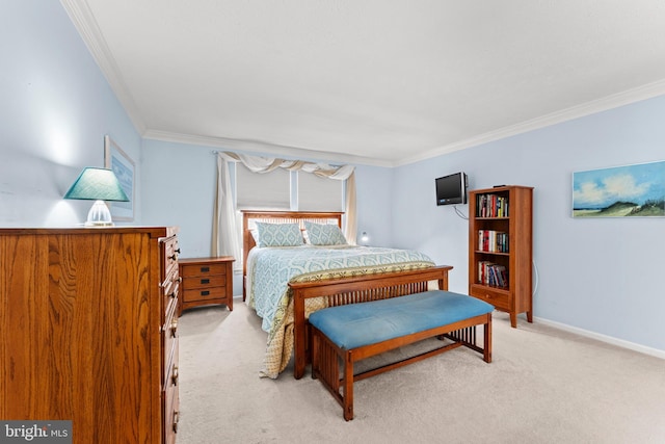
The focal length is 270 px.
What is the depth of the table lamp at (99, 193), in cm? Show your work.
Edge pixels: (118, 179), (84, 224)
Actual size ≈ 27.6 cm
Apparent size = √((118 - 84)² + (224 - 179)²) = 56 px
Depth = focal length · actual size / apparent size = 270 · 27.6 / 56 = 133.1 cm
